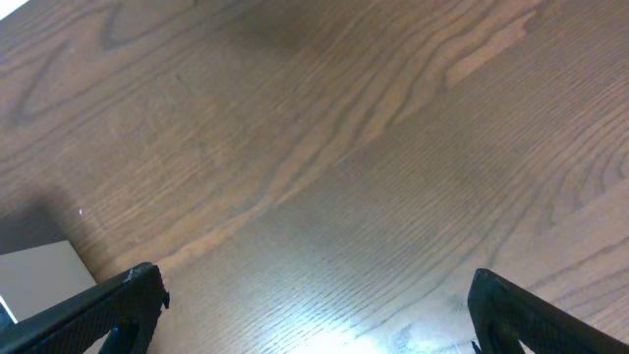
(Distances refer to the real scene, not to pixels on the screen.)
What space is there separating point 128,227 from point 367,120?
285mm

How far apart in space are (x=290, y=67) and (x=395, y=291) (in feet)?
0.865

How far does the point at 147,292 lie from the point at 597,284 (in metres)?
0.426

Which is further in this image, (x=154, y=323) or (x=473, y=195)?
(x=473, y=195)

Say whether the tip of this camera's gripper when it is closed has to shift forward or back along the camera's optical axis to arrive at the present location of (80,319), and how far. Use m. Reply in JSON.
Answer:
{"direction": "back", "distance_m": 0.029}

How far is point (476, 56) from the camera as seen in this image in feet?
1.104

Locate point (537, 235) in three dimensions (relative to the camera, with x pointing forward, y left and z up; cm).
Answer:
(33.1, -23.6, -6.3)

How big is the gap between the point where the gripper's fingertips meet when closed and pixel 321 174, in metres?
0.248

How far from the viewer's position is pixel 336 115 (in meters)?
0.341

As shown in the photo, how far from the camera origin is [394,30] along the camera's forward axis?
34.0 cm

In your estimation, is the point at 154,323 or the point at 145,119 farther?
the point at 145,119

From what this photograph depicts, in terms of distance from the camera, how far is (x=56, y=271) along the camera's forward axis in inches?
12.16

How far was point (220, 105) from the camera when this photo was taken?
0.346m

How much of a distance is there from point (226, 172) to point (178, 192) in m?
0.057

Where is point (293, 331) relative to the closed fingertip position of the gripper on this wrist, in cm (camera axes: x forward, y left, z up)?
(24.3, 1.9, -13.2)

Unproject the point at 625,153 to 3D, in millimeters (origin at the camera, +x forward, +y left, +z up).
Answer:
(329, -327, 23)

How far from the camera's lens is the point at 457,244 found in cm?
33.4

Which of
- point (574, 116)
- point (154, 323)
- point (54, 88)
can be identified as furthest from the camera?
point (54, 88)

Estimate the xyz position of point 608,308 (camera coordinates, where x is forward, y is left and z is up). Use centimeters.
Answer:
(32.7, -30.7, -13.7)

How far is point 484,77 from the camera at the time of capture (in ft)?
1.102

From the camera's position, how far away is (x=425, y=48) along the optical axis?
13.34 inches

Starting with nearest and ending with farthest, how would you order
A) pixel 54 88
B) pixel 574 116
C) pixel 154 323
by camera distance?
pixel 154 323 → pixel 574 116 → pixel 54 88

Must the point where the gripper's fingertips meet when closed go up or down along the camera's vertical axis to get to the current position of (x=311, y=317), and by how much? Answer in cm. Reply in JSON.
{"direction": "down", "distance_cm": 11.5}

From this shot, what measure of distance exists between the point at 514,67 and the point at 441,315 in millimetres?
273

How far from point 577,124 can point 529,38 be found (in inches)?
4.07

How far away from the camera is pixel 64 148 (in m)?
0.352

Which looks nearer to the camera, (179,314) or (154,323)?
(154,323)
